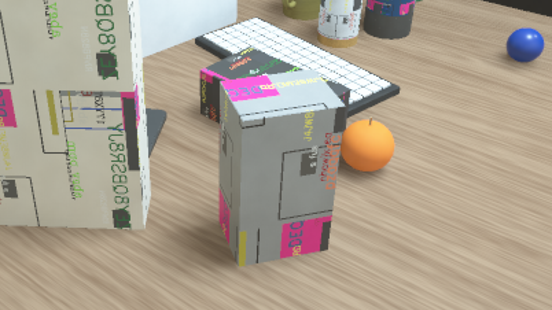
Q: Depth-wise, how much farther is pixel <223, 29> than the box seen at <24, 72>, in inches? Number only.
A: 19.2
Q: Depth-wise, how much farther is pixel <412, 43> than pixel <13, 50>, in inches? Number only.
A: 20.7
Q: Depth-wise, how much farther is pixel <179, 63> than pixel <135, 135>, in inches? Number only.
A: 14.8
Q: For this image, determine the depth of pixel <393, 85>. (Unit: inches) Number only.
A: 37.7
